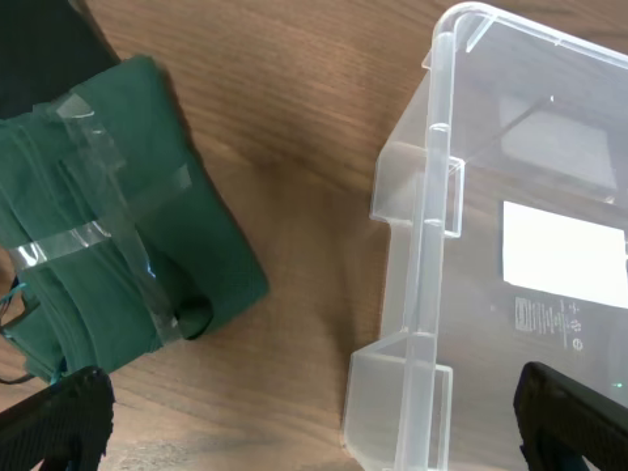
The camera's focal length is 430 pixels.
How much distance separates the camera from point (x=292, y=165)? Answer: 333mm
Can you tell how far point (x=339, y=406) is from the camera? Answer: 290mm
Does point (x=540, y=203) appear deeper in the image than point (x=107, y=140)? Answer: yes
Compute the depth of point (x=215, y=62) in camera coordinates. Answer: 342mm
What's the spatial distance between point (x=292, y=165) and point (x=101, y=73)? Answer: 144mm
